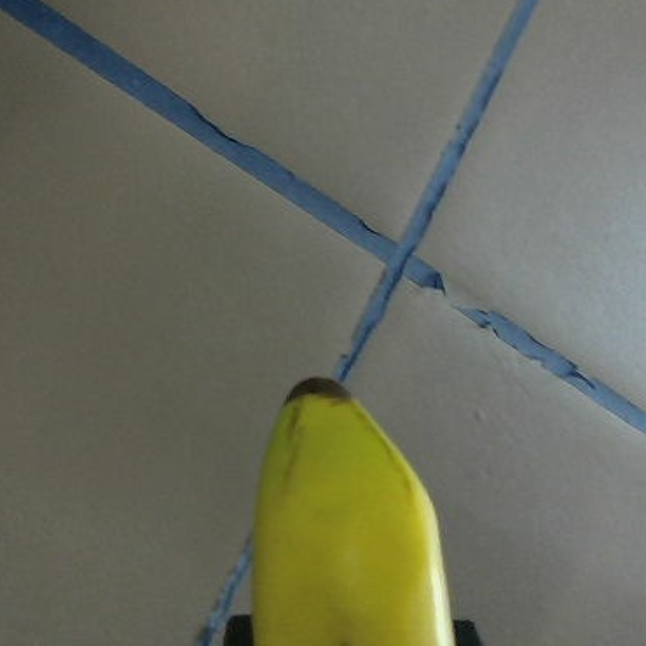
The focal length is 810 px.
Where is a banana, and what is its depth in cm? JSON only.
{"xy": [348, 571], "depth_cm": 12.6}
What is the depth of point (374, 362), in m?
0.354
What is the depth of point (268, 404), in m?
0.333
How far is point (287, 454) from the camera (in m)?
0.140
